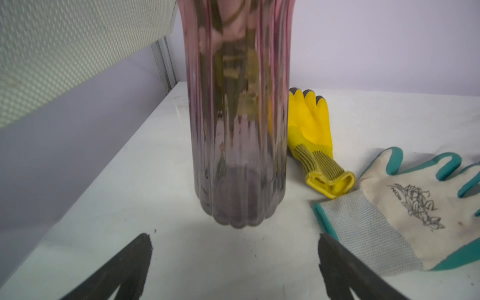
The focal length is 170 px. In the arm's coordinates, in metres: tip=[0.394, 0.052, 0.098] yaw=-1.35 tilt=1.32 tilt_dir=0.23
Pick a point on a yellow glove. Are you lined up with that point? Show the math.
Yellow glove: at (322, 173)
Spot straight below the gripper: (239, 283)
Gap right in the image: about 0.096 m
Gap up in the image: about 0.087 m
Image right, in the arm's axes = (cos(yaw), sin(yaw)) = (cos(-1.35), sin(-1.35)) = (0.219, -0.976)
Image up, in the arm's axes = (-sin(yaw), cos(yaw)) = (0.976, 0.219)
Move = gap right * image right + gap up * image up = 0.096 * (0.219, -0.976) + 0.087 * (0.976, 0.219) = (0.106, -0.075) m
New position = tip + move = (0.394, 0.052) + (0.106, -0.075) = (0.500, -0.023) m
Length of the move = sqrt(0.106^2 + (-0.075)^2) = 0.130 m
Lined up (within 0.02 m)? 0.130 >= 0.02, so no
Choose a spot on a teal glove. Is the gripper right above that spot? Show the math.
Teal glove: at (405, 222)
Spot straight below the gripper: (239, 283)
Gap right in the image: about 0.167 m
Gap up in the image: about 0.041 m
Image right, in the arm's axes = (cos(yaw), sin(yaw)) = (cos(-1.35), sin(-1.35)) = (0.219, -0.976)
Image up, in the arm's axes = (-sin(yaw), cos(yaw)) = (0.976, 0.219)
Move = gap right * image right + gap up * image up = 0.167 * (0.219, -0.976) + 0.041 * (0.976, 0.219) = (0.077, -0.154) m
New position = tip + move = (0.394, 0.052) + (0.077, -0.154) = (0.471, -0.102) m
Length of the move = sqrt(0.077^2 + (-0.154)^2) = 0.172 m
Lined up (within 0.02 m)? 0.172 >= 0.02, so no
